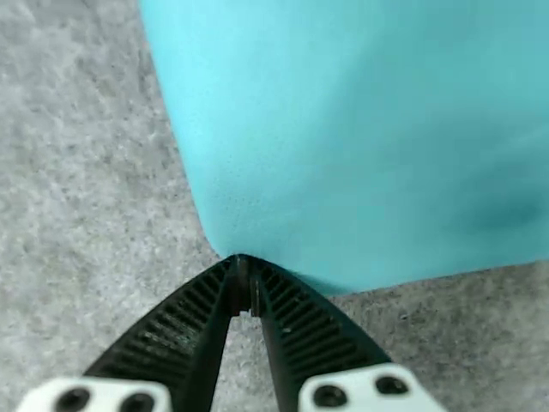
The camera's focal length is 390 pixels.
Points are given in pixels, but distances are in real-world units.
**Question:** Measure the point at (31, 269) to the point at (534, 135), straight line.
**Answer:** 16.2 cm

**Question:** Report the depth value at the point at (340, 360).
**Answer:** 8.4 cm

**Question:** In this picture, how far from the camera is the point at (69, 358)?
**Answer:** 13.6 cm

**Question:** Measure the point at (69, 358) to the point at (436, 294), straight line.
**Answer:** 12.7 cm

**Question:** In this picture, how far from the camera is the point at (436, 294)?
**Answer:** 13.2 cm

